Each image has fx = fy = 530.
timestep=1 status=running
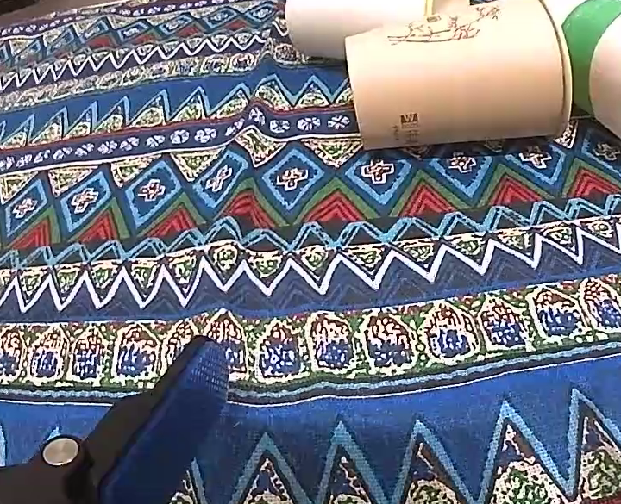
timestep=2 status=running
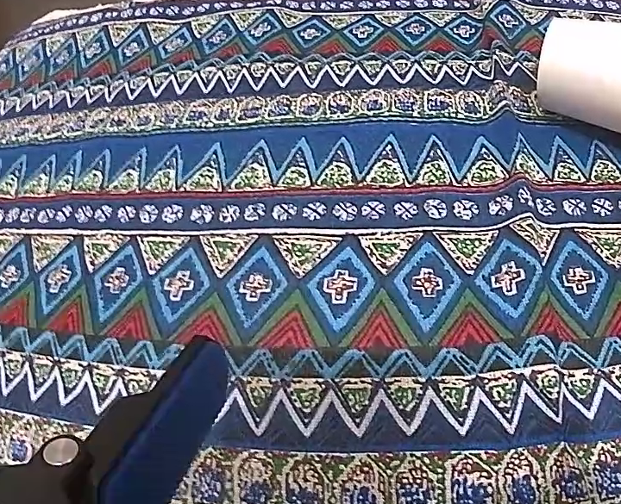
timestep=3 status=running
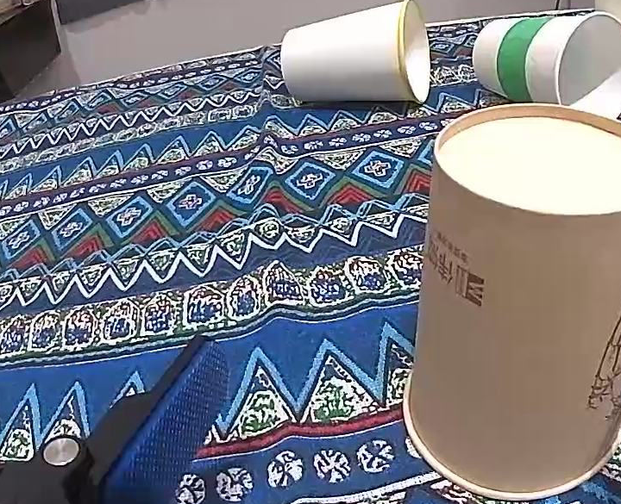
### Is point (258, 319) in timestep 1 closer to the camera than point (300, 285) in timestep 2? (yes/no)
Yes.

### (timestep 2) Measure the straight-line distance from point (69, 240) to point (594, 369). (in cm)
25.7 centimeters.

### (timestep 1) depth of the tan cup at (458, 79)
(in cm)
19.2 centimeters.

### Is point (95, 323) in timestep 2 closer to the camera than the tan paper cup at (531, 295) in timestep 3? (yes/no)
No.

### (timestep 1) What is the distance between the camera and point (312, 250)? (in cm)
19.7 centimeters.

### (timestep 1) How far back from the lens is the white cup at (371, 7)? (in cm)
24.6 centimeters.

